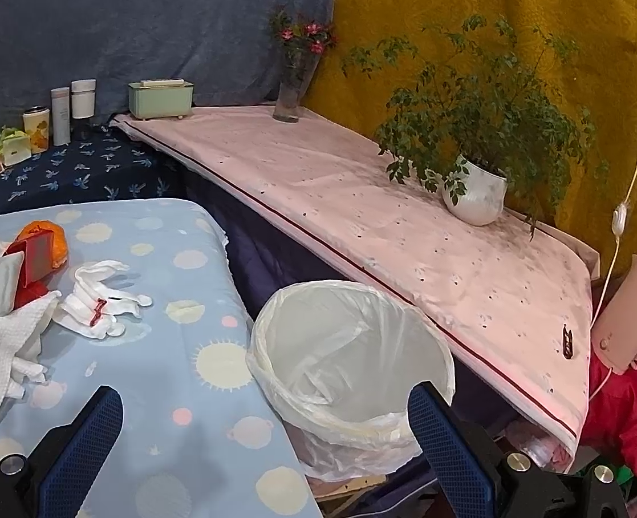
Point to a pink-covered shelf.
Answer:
(379, 227)

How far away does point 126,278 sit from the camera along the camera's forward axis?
0.422m

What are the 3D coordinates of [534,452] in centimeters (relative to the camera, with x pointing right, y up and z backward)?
(31.4, -25.3, -36.9)

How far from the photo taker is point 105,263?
37.5 centimetres

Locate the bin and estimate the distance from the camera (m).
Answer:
[351,359], 0.555 m

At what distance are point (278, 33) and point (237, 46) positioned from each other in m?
0.159

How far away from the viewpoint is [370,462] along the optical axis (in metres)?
0.311

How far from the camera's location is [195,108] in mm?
1113

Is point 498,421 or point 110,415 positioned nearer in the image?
point 110,415

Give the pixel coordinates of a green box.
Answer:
(159, 99)

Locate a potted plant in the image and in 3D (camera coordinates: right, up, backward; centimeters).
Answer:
(476, 193), at (36.3, 15.3, -74.2)

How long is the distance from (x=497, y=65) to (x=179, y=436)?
74.4cm

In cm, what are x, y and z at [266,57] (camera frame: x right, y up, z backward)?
(-17.7, 79.7, -122.2)

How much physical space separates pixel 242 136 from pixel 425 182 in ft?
1.667

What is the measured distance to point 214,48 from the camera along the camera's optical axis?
3.535ft

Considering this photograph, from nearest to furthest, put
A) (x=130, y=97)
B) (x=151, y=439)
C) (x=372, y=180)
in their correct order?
(x=151, y=439) < (x=372, y=180) < (x=130, y=97)

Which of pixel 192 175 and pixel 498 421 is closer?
pixel 498 421

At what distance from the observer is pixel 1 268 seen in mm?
248

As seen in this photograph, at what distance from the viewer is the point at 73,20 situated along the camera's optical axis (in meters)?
0.679

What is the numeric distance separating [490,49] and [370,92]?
18.90 inches

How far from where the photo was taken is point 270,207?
61.9 centimetres
